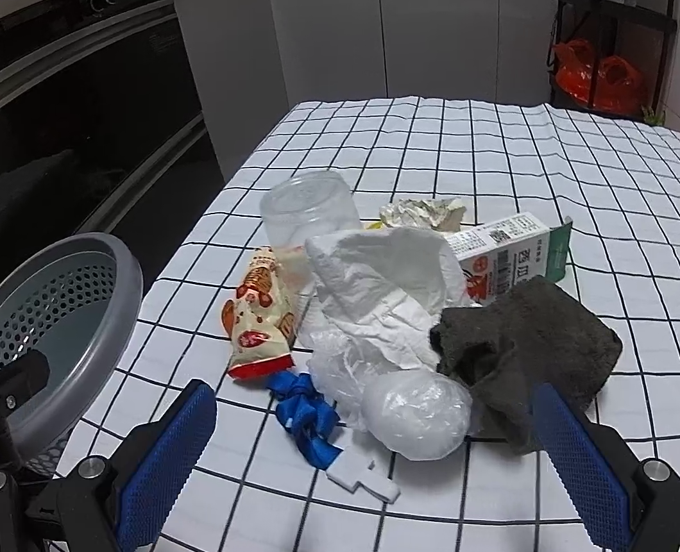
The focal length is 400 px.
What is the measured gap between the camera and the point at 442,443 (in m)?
0.153

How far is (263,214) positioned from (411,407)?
123 mm

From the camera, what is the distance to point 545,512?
15.2 cm

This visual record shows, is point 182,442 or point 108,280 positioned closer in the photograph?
point 182,442

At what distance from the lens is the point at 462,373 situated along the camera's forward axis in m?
0.168

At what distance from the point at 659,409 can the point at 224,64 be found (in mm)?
1079

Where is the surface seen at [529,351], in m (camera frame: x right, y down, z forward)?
(0.101, 0.040, 0.191)

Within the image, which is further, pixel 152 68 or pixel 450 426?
pixel 152 68

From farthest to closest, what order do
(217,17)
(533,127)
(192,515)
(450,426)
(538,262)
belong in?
(217,17)
(533,127)
(538,262)
(192,515)
(450,426)

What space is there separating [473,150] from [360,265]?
297mm

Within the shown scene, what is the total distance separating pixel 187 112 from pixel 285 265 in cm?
74.5

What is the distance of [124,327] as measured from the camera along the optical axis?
27.6cm

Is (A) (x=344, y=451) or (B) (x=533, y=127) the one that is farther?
(B) (x=533, y=127)

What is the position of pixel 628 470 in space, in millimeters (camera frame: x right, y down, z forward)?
(58, 40, 58)

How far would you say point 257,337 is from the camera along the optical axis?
0.226 metres

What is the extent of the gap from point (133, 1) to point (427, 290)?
769 mm

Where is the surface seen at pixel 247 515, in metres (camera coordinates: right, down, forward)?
(-0.052, 0.127, 0.179)

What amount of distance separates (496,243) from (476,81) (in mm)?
1100

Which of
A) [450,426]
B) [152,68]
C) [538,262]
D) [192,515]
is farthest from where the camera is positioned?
[152,68]

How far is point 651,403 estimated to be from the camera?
17.7cm

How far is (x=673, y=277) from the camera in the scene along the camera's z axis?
24.2cm

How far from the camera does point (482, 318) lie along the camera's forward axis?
0.166m

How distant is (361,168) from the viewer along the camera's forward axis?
0.417 meters
